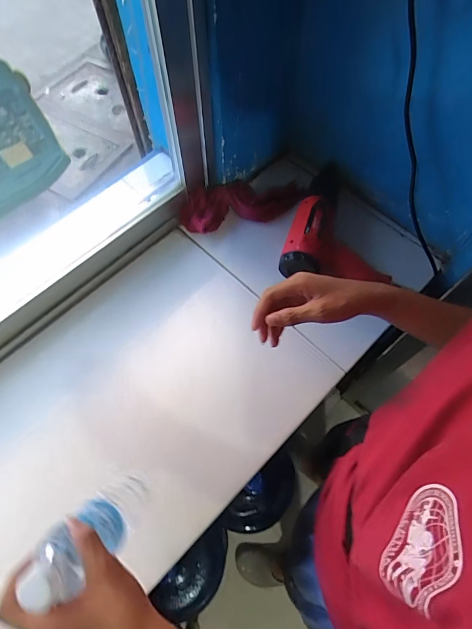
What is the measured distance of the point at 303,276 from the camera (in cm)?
42.0

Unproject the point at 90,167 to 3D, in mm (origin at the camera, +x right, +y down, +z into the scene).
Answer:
(-797, -803, 2039)

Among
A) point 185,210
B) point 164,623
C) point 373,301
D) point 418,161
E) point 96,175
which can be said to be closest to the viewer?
point 164,623

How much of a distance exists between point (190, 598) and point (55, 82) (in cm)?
263.3

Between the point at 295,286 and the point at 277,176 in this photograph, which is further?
the point at 277,176

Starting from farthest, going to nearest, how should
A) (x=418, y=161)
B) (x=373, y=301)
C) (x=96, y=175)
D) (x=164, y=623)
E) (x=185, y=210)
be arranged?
1. (x=96, y=175)
2. (x=185, y=210)
3. (x=418, y=161)
4. (x=373, y=301)
5. (x=164, y=623)

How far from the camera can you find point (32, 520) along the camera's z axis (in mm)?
536

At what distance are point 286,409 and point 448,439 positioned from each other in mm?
361

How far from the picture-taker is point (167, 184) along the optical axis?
2.516ft

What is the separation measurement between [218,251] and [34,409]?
40.3 cm

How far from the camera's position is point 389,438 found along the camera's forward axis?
1.233 ft

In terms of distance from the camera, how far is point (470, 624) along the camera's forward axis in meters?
0.161

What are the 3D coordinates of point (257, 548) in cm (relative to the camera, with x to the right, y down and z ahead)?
(6.8, 74.2, 118.5)

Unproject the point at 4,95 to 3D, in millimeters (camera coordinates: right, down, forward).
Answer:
(-237, -225, 382)

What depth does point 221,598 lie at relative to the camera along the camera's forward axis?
1131mm

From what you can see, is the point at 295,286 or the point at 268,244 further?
the point at 268,244

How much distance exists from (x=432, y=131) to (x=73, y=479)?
0.741 metres

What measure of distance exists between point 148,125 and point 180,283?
1.174 feet

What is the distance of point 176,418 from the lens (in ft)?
1.920

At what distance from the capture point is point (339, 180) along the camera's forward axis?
0.701 meters

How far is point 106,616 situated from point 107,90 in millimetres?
2765

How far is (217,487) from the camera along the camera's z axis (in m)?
0.533

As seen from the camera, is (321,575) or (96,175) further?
(96,175)
